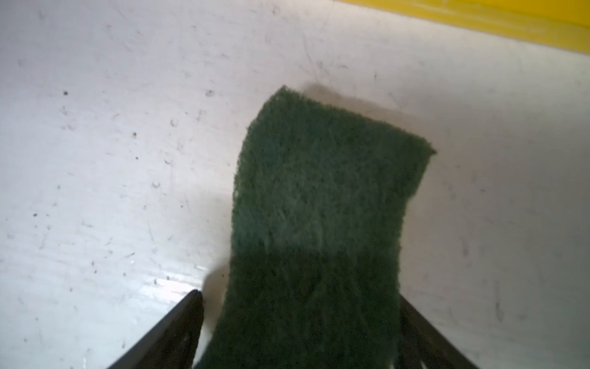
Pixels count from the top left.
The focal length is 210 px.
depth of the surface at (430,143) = 9.9 cm.
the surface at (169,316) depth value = 7.7 cm.
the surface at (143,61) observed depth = 10.1 cm.
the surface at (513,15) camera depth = 9.3 cm.
